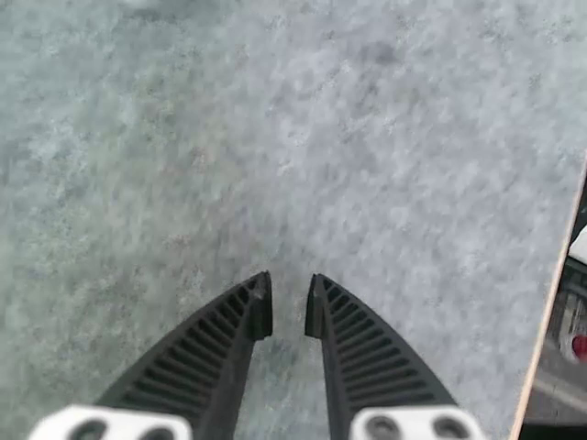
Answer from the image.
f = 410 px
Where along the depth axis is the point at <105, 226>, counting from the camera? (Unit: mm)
Approx. 138 mm.
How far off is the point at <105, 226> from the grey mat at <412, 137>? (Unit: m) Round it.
Approx. 0.12 m.
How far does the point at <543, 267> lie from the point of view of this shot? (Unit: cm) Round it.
Approx. 16 cm.
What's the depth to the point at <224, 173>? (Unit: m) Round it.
Approx. 0.15 m.
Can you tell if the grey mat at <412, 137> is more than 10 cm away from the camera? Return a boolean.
True
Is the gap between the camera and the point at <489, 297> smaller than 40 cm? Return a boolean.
True
